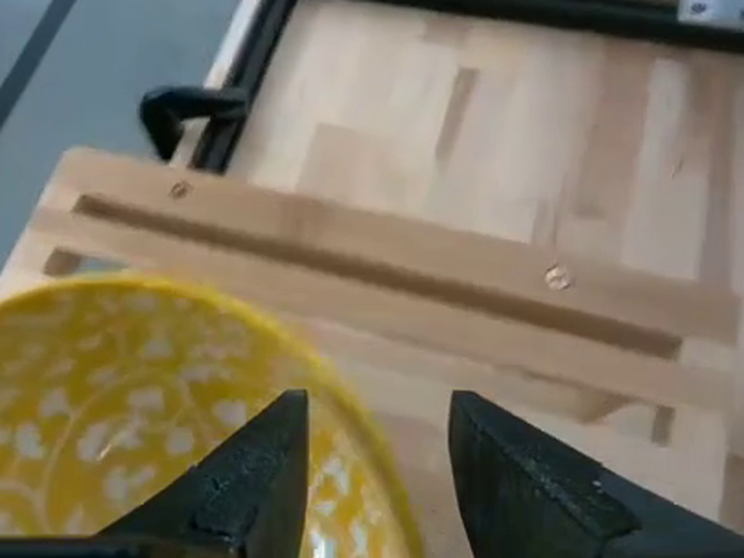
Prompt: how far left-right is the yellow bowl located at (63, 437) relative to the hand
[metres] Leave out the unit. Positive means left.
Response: 0.072

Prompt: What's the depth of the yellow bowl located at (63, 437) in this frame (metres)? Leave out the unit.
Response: 0.139

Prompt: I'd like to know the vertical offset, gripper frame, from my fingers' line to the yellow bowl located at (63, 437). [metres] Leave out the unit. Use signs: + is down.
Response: 0.020

